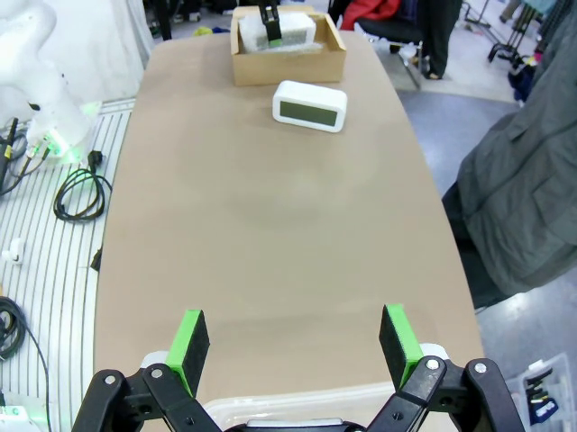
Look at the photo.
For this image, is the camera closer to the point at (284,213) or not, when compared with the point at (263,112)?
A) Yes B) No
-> A)
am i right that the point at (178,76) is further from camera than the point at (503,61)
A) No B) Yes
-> A)
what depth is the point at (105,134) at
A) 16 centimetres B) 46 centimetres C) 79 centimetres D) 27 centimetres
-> C)
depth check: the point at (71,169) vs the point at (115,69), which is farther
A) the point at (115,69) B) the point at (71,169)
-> A)
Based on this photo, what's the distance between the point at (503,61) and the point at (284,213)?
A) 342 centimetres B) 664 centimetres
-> A)
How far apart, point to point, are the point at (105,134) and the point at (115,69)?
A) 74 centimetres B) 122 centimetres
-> B)
